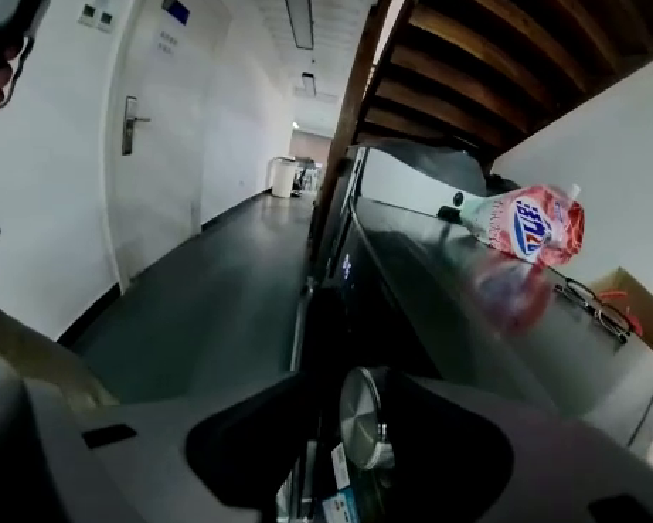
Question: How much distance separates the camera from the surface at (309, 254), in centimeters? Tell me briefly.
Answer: The camera sees the surface at (309, 254) at a depth of 223.3 cm.

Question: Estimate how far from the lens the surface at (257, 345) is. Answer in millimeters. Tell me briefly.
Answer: In camera coordinates, the surface at (257, 345) has a depth of 1060 mm.

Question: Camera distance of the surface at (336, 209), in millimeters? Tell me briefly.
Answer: The camera sees the surface at (336, 209) at a depth of 1093 mm.

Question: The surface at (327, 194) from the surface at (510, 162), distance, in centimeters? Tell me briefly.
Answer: The 3D distance between the surface at (327, 194) and the surface at (510, 162) comes to 162.6 cm.

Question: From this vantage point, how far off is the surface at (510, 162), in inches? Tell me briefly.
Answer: Relative to the camera, the surface at (510, 162) sits at a depth of 52.6 in.

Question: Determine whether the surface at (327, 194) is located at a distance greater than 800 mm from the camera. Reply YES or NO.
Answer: YES

